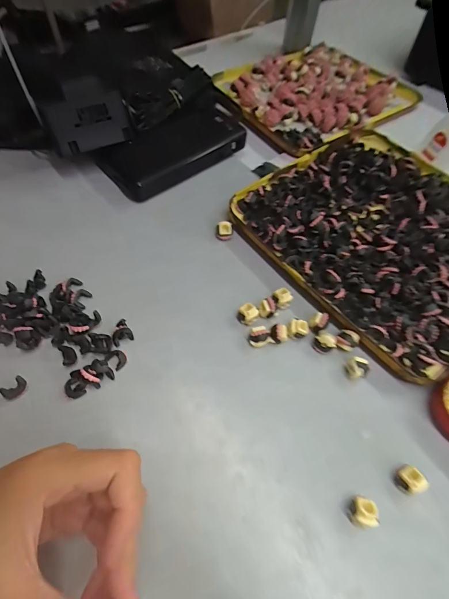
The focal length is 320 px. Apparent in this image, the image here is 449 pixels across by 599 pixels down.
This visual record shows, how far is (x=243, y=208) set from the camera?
0.325 metres

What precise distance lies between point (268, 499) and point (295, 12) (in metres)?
0.641

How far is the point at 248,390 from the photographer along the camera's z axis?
0.244 meters

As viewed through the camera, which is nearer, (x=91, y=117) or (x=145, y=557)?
(x=145, y=557)

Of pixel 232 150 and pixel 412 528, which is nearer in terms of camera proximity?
pixel 412 528

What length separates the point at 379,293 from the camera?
0.273 meters

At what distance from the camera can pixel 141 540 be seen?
0.609 feet

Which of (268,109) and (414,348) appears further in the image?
(268,109)

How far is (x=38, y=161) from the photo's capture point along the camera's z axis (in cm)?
35.9

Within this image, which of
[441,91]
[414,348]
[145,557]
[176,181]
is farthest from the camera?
[441,91]

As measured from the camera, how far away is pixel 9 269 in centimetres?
30.2

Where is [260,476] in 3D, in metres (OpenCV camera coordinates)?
(0.024, 0.117, 0.214)

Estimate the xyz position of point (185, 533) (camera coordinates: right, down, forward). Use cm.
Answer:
(-2.4, 14.0, 19.2)

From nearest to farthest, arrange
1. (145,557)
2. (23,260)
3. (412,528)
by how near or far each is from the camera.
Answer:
(145,557) < (412,528) < (23,260)

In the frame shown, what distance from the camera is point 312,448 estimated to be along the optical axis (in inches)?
8.85

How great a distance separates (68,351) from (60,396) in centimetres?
3.3

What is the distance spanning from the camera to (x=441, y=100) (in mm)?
505

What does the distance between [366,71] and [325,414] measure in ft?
1.729

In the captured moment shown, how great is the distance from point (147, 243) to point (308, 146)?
22.5 centimetres

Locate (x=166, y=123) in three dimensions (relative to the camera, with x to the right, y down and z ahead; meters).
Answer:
(-0.068, -0.208, 0.381)

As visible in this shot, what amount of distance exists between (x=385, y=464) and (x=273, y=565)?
0.098 m

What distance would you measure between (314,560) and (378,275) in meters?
0.219

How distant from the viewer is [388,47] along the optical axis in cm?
69.4
